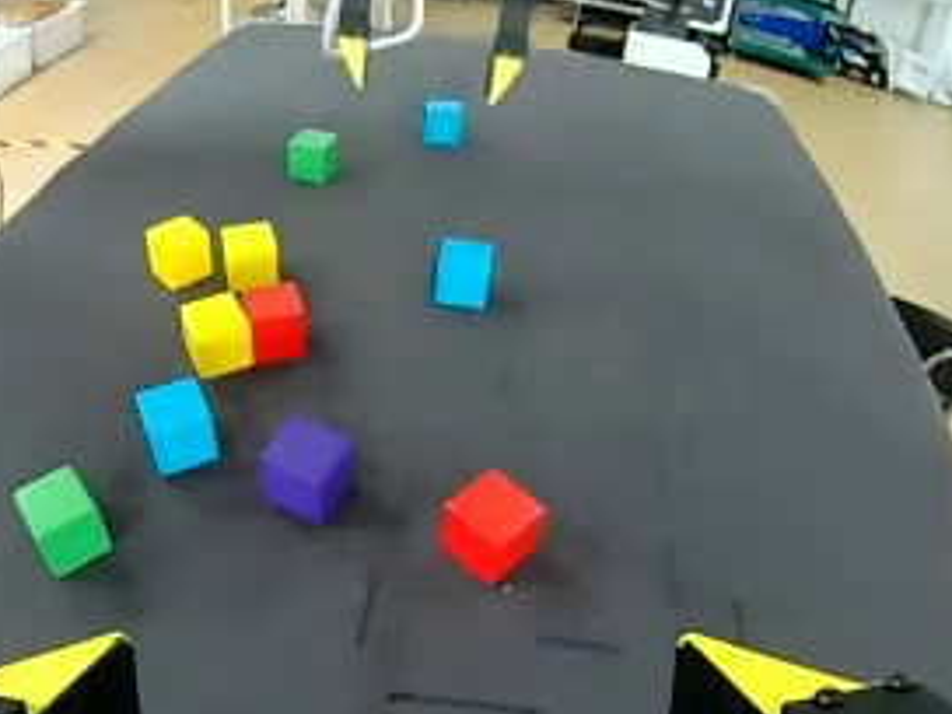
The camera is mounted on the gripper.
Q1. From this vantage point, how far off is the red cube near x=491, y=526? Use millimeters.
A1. approximately 290mm

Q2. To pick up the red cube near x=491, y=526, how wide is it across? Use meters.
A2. approximately 0.040m

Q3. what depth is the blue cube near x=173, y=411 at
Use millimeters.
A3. approximately 321mm

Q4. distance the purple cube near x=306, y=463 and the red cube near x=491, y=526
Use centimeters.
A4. approximately 8.1cm

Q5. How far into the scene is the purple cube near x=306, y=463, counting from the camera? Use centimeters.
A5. approximately 30.5cm

